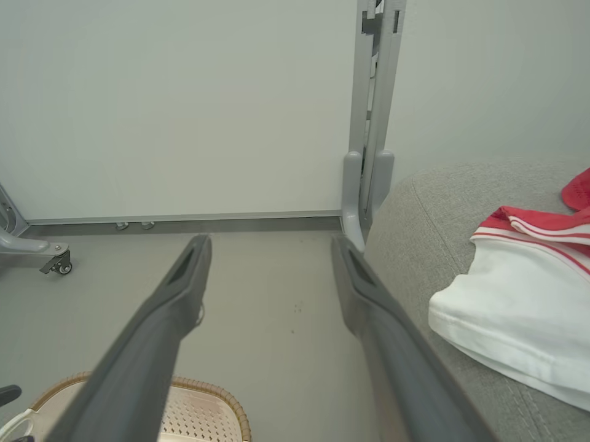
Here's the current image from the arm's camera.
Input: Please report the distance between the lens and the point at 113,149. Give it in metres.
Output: Close to 0.686 metres.
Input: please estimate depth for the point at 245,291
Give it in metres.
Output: 0.683 metres or so.
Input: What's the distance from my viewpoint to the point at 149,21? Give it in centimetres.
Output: 53.7 centimetres or so.
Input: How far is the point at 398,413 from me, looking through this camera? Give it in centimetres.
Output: 5.9 centimetres.
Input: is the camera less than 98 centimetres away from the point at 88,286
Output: Yes.
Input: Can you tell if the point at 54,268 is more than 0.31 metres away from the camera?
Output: Yes.
